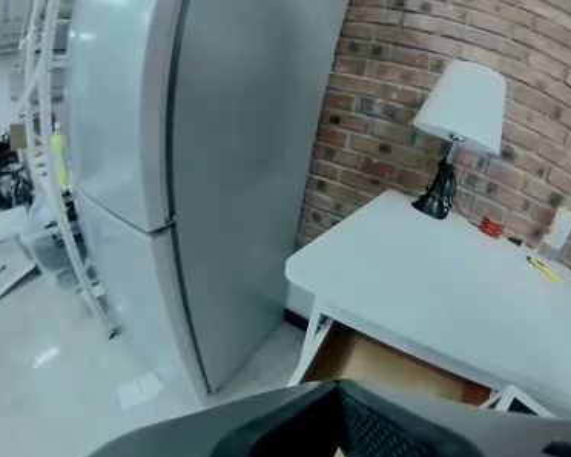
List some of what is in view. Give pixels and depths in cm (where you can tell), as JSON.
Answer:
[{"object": "white lamp", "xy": [462, 124], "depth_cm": 36.8}, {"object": "tall grey cabinet", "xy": [194, 108], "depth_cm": 36.6}, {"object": "small bottle", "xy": [561, 223]}]

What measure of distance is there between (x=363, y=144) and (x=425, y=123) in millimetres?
293

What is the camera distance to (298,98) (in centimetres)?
58.0

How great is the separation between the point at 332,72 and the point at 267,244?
600 millimetres

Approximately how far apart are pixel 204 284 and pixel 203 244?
0.346 ft

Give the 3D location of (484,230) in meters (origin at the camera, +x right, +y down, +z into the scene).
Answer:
(0.516, -0.011, 0.472)

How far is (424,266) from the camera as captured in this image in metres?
0.283

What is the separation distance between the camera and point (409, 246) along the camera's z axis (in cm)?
33.0

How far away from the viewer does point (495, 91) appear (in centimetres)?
34.9

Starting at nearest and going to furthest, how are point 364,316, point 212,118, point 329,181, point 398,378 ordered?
point 364,316 < point 398,378 < point 212,118 < point 329,181

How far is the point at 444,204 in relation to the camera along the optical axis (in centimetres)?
50.0

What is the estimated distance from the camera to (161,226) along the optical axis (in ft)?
1.251

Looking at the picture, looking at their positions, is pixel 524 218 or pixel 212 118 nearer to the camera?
pixel 212 118

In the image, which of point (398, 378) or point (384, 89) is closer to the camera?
point (398, 378)

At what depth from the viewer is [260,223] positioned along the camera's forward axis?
0.656 metres

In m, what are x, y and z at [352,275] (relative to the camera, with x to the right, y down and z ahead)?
(0.073, 0.051, 0.242)

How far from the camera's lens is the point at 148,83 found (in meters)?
0.279

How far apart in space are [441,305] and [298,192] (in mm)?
614
